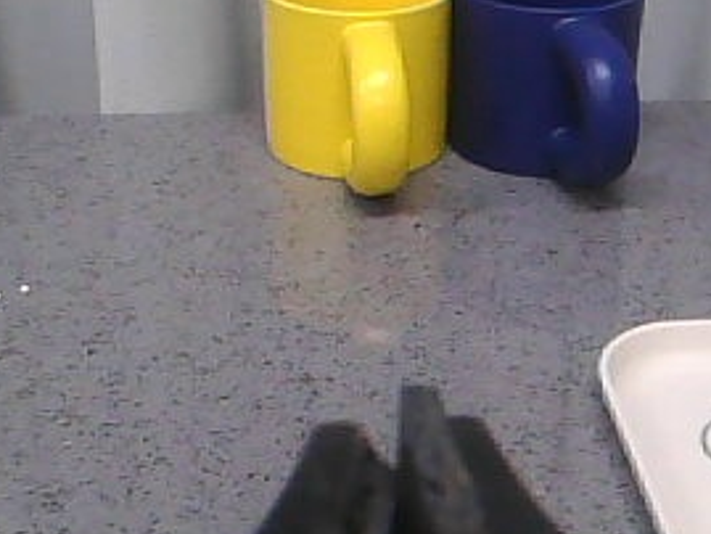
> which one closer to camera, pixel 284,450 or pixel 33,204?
pixel 284,450
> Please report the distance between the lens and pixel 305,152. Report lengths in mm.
604 millimetres
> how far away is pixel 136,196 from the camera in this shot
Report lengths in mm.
586 millimetres
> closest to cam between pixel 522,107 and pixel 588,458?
pixel 588,458
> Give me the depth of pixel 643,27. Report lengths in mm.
651 millimetres
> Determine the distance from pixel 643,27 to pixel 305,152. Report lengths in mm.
189 millimetres
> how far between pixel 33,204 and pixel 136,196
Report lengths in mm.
45 millimetres
